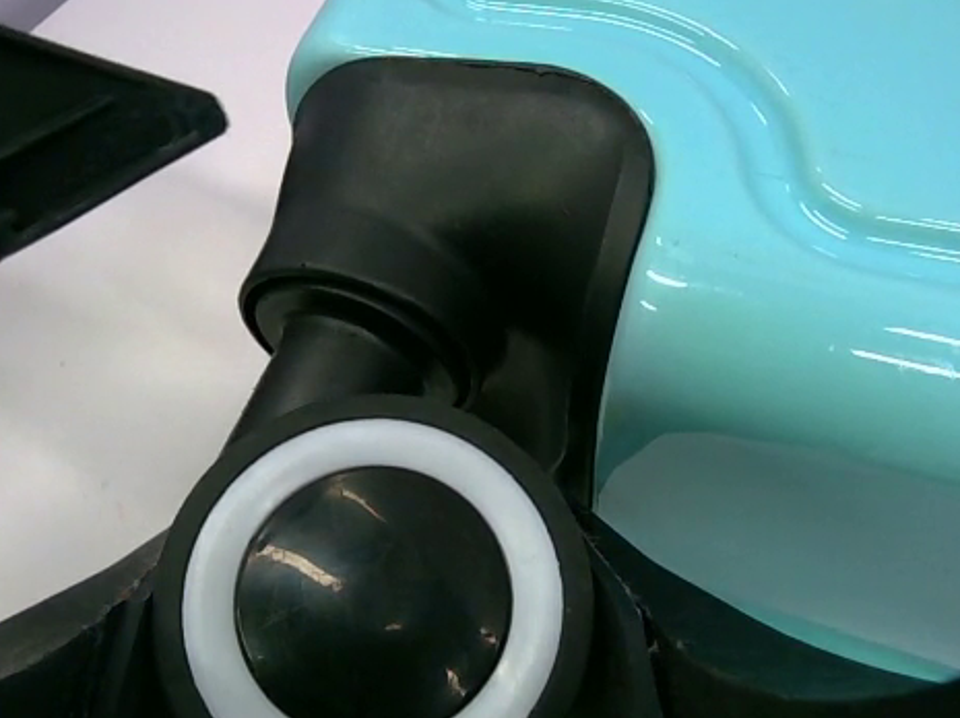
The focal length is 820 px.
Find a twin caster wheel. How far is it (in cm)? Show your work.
Pixel: (370, 595)
Edges: (155, 617), (589, 617)
Apparent size = 589 - 155 = 434 px
Real size ≈ 5.1 cm
Depth = focal length · real size / apparent size = 820 · 5.1 / 434 = 9.6 cm
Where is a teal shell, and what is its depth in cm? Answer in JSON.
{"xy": [802, 333], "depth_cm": 10.9}
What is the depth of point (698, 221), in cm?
11.7
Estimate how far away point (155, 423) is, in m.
0.40
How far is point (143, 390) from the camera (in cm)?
41.4
